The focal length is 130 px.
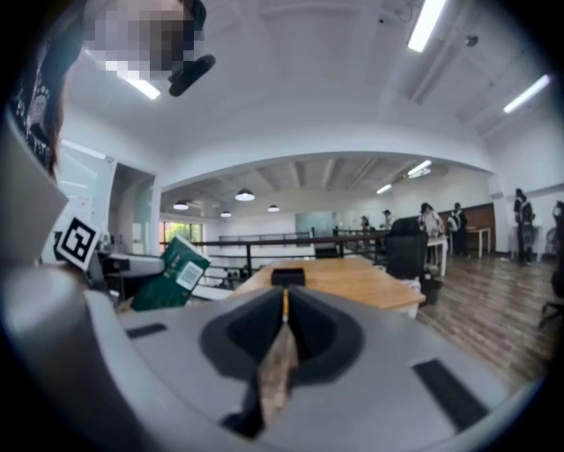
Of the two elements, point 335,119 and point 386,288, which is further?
point 335,119

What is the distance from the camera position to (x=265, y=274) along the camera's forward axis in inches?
40.90

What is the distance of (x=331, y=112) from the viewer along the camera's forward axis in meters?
1.727

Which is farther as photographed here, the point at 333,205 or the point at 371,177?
the point at 333,205

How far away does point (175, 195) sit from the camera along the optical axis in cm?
550.8

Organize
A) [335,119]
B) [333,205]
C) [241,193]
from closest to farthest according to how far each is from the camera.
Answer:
1. [335,119]
2. [241,193]
3. [333,205]

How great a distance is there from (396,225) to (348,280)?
42.57 inches

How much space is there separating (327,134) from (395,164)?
4226mm

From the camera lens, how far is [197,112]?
2.261m

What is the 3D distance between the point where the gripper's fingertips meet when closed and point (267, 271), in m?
1.077

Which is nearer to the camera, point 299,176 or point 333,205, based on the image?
point 299,176

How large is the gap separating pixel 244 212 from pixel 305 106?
6.574 metres

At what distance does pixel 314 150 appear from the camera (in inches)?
67.60

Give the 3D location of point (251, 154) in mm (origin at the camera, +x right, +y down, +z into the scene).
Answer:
(-528, -1058, 1893)

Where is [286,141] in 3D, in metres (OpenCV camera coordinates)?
(0.017, -1.204, 1.807)

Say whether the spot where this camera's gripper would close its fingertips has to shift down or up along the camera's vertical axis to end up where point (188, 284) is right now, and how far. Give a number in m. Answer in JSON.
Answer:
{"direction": "down", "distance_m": 0.058}

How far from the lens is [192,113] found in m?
2.290

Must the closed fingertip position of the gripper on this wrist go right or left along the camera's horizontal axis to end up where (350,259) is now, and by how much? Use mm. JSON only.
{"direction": "right", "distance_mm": 713}

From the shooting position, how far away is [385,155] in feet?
5.304

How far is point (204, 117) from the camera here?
2204 mm

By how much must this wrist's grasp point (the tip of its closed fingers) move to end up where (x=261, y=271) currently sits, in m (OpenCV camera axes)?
(-0.207, 0.379, 1.009)

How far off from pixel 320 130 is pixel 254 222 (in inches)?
253.66

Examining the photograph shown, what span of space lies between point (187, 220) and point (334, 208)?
7602 mm

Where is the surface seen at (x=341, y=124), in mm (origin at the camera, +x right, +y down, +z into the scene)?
(860, -1515, 1686)

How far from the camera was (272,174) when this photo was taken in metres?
5.637

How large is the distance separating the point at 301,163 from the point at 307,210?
109.73 inches

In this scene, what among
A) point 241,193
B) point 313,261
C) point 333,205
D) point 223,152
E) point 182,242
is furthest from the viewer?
point 333,205
